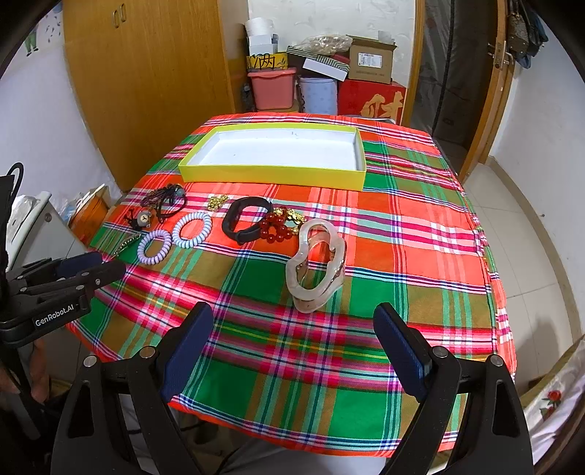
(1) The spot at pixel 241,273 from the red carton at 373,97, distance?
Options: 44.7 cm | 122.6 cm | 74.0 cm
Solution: 122.6 cm
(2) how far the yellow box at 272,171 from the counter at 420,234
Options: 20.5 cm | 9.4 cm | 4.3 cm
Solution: 20.5 cm
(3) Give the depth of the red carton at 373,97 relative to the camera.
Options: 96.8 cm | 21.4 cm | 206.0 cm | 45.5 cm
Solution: 96.8 cm
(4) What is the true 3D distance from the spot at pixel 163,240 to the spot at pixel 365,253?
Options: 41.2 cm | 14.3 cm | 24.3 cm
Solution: 24.3 cm
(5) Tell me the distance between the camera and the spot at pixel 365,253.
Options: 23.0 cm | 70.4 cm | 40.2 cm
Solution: 23.0 cm
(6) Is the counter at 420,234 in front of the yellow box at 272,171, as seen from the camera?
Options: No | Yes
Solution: Yes
